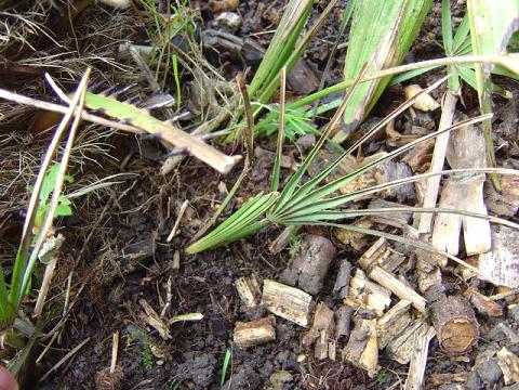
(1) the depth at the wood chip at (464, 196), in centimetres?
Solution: 71.6 cm.
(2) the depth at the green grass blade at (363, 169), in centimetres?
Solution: 67.1 cm.
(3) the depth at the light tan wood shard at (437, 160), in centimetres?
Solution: 72.7 cm.
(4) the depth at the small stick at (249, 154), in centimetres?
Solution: 67.7 cm.
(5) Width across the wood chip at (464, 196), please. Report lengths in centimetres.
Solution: 3.5 cm.
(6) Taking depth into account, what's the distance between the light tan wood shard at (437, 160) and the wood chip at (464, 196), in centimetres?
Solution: 3.9 cm.
